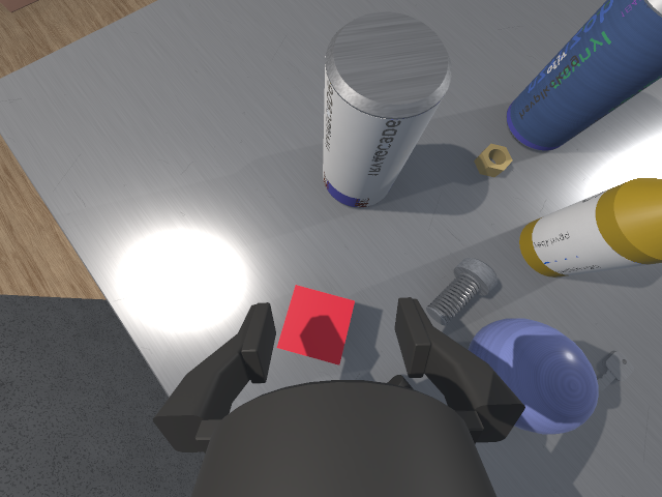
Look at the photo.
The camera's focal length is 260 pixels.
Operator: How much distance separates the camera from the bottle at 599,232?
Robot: 17.1 cm
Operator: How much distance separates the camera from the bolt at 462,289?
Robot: 20.3 cm
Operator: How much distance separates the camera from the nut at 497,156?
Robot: 25.4 cm
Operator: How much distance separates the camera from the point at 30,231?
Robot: 90.6 cm
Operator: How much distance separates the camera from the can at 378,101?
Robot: 12.3 cm
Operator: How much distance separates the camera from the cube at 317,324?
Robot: 17.5 cm
